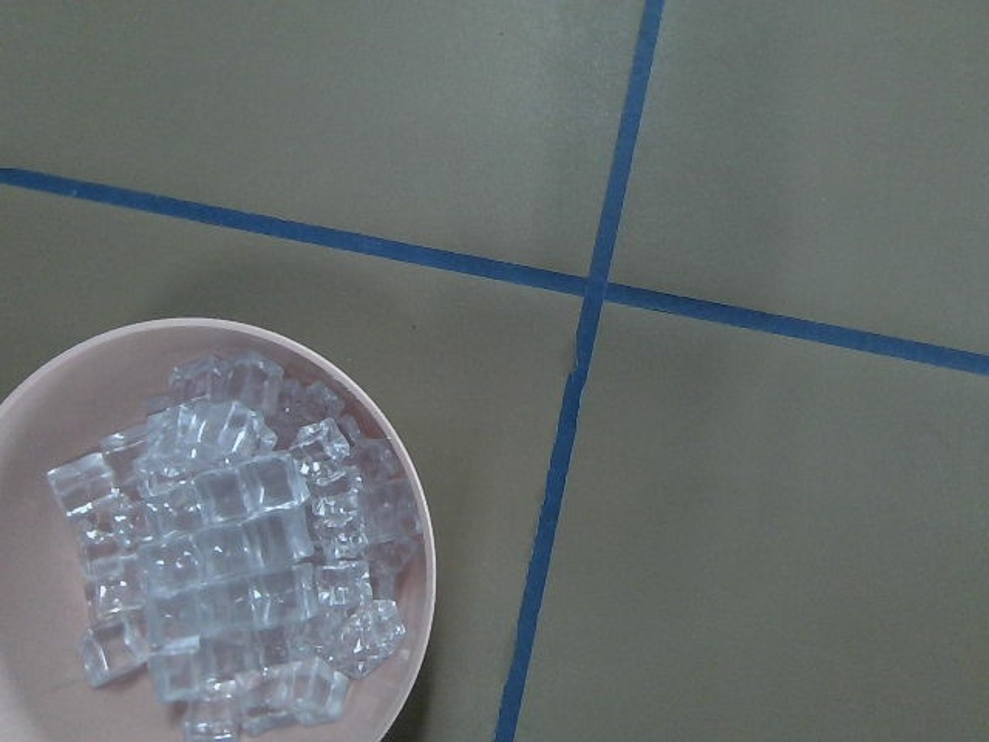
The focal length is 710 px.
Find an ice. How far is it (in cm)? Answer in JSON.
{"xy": [84, 479], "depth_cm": 33.0}
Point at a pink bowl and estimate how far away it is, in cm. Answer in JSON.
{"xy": [90, 393], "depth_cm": 31.2}
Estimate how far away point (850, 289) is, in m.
0.368
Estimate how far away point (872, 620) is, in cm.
35.7
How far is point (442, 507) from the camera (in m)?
0.372
